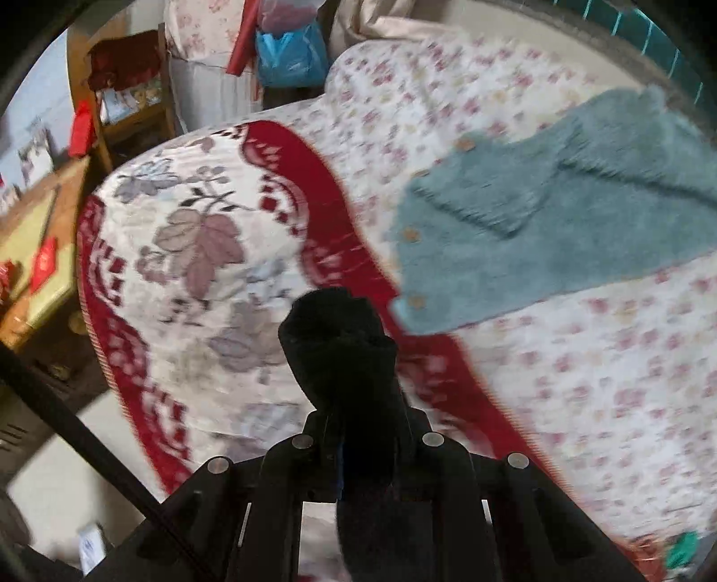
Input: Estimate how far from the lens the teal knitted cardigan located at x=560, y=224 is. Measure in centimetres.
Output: 29.3 centimetres
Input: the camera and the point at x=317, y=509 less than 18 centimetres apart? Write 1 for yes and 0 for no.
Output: 0
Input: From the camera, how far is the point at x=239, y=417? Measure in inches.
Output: 11.9 inches
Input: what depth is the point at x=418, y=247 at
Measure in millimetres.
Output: 426 millimetres
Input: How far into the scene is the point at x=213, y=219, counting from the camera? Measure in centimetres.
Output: 36.0 centimetres
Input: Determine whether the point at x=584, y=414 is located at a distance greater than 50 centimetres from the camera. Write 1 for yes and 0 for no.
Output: 0
